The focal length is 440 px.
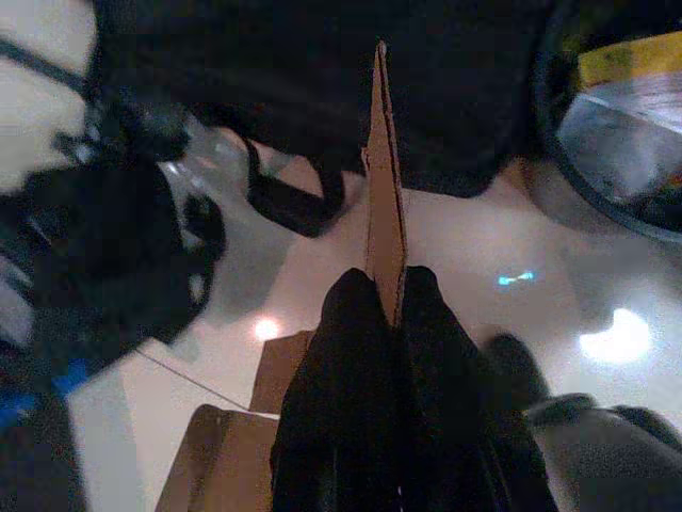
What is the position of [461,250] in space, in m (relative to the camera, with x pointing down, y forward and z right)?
(-0.007, 0.591, 0.159)

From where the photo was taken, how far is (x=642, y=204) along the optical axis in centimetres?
42.0

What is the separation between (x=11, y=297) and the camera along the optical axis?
1.391 feet

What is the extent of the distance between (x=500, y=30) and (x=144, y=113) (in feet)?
1.48

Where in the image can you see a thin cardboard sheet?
(384,191)

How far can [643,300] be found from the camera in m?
0.55

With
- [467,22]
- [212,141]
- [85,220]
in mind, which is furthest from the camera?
[212,141]

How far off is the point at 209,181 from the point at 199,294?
0.16 metres

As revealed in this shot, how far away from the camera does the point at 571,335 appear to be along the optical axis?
0.57 m

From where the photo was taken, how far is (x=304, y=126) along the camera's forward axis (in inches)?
15.80

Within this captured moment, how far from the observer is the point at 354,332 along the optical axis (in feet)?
0.23

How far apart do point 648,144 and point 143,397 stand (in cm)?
76.3

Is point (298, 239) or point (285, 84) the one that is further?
point (298, 239)

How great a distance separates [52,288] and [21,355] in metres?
0.08

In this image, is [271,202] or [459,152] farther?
[271,202]

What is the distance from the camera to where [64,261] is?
1.422 feet

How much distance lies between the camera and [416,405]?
61mm

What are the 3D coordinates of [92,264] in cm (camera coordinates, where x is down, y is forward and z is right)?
(0.9, 44.8, -26.2)
